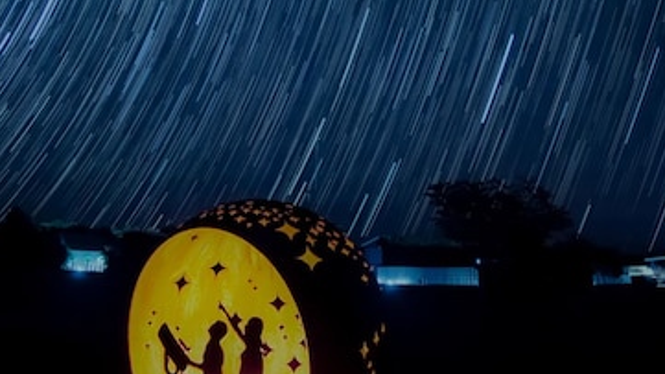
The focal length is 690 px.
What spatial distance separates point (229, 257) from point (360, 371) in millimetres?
2084

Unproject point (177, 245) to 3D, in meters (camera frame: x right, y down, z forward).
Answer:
(-2.01, 0.75, 8.84)

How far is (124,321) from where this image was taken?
30.4 feet

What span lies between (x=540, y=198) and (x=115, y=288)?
157ft

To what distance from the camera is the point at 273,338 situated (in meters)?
8.39

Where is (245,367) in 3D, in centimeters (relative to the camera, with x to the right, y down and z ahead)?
(-95, 185, 749)

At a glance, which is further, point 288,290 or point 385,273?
point 385,273

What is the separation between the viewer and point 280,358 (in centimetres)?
838

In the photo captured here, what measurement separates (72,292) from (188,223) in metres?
8.66

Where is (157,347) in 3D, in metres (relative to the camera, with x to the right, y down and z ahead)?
(-2.30, 2.05, 9.08)

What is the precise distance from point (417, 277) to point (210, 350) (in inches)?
1075

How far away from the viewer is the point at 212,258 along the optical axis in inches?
352

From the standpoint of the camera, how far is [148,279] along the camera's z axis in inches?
356

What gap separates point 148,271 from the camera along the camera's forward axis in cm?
905

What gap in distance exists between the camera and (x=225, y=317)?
8.81 meters

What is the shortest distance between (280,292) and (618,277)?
3431 centimetres

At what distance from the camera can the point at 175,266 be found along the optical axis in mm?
8960

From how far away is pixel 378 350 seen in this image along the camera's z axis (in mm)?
8434

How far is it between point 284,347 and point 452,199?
51.3 meters
